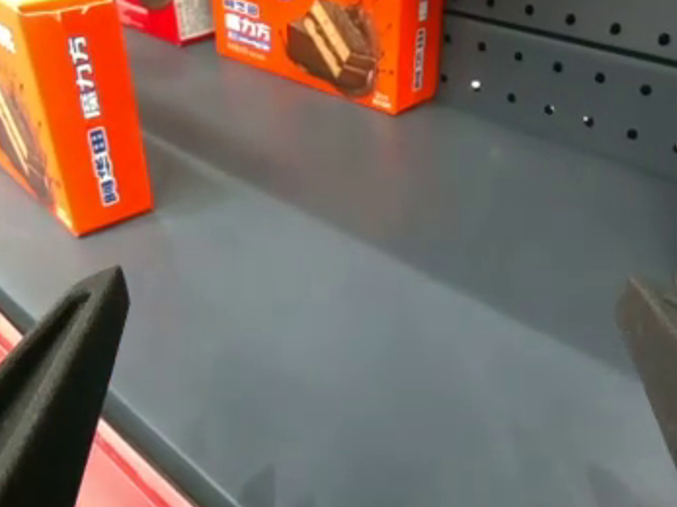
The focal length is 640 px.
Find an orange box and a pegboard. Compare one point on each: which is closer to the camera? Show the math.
Orange box: at (330, 20), depth ≈ 44.8 cm
Pegboard: at (652, 114), depth ≈ 37.1 cm
Depths: 37.1 < 44.8
Closer: pegboard
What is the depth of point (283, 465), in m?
0.203
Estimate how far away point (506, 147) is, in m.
0.405
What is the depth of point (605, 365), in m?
0.233
